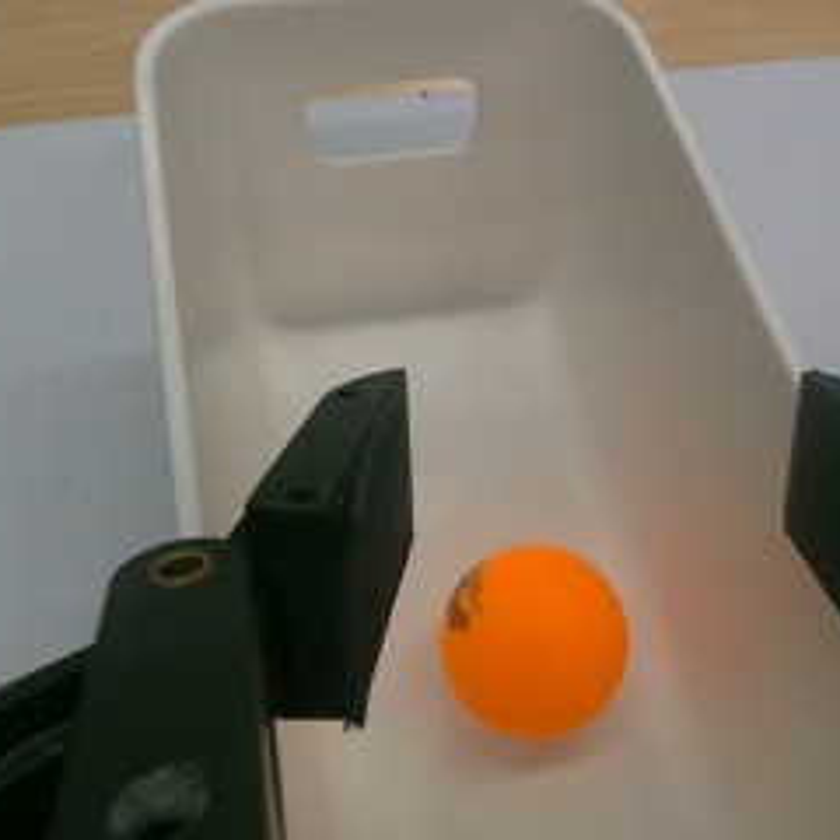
Q: Tell me the distance from the viewpoint to the long white bin.
A: ~7.1 inches.
Q: Please work out how wide the orange ball is.
A: ~1.7 inches.
Q: Compute the depth of the orange ball in camera coordinates.
A: ~6.4 inches.
